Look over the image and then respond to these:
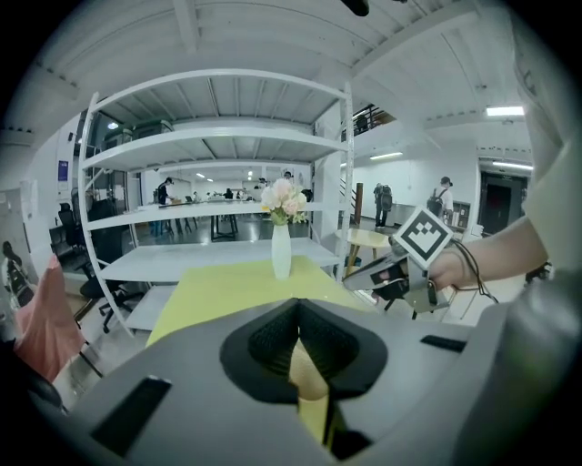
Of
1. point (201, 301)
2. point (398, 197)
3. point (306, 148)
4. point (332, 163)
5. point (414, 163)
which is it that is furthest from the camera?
point (398, 197)

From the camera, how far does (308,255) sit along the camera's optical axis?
44.51 inches

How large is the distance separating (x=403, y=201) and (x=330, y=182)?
12.563ft

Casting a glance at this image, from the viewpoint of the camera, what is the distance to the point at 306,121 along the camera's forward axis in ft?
3.91

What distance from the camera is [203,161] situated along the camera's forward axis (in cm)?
104.3

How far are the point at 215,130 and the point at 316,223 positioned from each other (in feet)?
4.06

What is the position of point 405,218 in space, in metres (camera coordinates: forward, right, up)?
(3.512, 3.385, 0.442)

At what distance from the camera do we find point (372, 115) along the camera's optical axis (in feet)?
10.05

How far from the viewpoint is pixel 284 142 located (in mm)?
829

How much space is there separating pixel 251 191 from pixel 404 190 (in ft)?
15.18

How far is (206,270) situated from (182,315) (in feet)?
0.88

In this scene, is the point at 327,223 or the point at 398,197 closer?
the point at 327,223

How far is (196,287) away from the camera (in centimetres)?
43.6

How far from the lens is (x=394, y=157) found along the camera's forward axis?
357.6 centimetres

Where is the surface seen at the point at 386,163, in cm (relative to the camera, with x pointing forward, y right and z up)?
(386.8, 316.9, 239.2)

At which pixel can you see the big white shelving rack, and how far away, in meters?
(209, 136), 0.583 meters

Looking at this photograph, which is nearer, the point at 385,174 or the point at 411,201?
the point at 411,201

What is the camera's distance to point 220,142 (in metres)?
0.75
